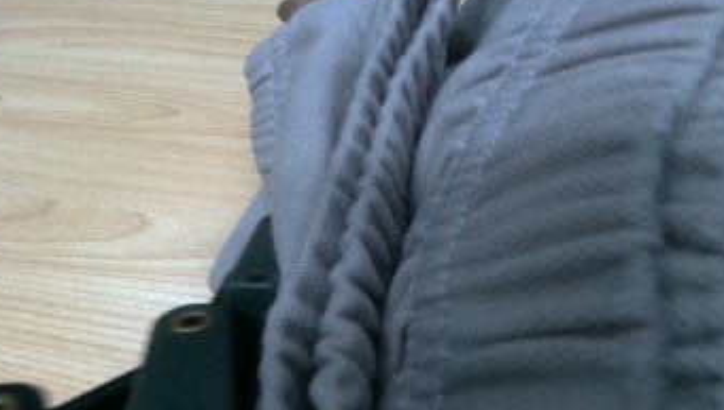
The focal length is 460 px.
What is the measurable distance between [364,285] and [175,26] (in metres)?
0.25

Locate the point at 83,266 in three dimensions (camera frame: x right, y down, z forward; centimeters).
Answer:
(-9.9, 2.2, 16.0)

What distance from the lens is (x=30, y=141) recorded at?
0.675 feet

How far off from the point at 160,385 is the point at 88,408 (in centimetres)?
1.4

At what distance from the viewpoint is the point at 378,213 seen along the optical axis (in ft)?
0.25

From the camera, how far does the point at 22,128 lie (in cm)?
21.2

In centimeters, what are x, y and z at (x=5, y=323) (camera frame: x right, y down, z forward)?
(-11.8, 3.9, 14.6)

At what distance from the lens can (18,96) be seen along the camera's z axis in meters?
0.23

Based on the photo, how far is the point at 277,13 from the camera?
0.27 meters

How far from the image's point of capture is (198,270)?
0.16 meters

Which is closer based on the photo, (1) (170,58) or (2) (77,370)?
(2) (77,370)

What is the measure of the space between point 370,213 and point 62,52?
0.26m

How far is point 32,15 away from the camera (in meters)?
0.28

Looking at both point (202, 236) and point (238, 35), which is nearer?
point (202, 236)

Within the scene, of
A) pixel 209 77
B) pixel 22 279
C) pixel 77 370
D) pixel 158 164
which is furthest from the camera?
pixel 209 77

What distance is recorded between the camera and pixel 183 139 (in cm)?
20.2

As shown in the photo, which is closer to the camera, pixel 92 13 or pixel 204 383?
pixel 204 383

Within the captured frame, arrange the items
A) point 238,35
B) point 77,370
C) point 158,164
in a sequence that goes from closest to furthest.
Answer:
point 77,370 < point 158,164 < point 238,35

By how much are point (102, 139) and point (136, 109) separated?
0.02m

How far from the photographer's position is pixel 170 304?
0.489 feet

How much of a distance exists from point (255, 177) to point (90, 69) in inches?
5.14

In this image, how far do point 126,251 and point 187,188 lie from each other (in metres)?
0.03

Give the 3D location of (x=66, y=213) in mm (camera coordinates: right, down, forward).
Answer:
(-115, 3, 177)
